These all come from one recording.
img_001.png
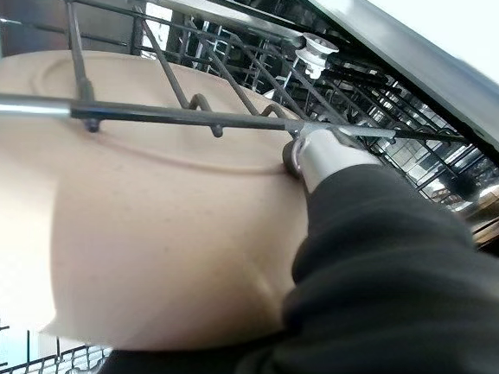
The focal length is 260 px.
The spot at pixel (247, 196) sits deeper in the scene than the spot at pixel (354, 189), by three centimetres.
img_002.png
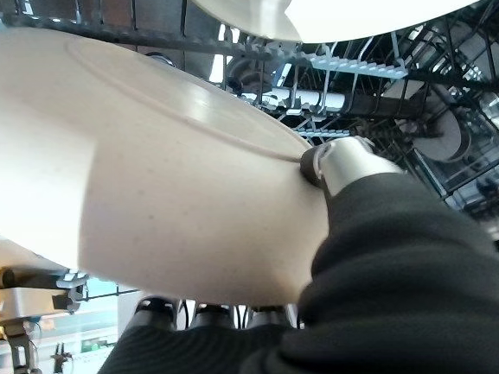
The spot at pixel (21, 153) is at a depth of seven centimetres.
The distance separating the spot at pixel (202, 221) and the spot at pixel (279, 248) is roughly three centimetres.
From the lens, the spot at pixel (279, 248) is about nine centimetres away.
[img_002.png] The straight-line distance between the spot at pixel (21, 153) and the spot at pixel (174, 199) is four centimetres.
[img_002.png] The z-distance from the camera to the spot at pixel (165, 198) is eight centimetres.
